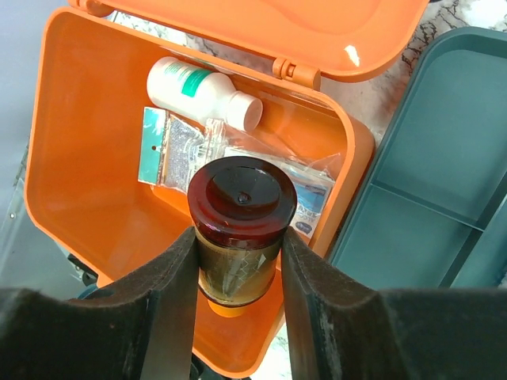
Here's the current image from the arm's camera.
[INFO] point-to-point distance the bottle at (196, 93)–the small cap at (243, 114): 4.3 centimetres.
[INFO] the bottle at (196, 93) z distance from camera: 24.9 centimetres.
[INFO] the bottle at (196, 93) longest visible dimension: 10.1 centimetres.
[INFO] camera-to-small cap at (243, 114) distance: 24.1 centimetres.
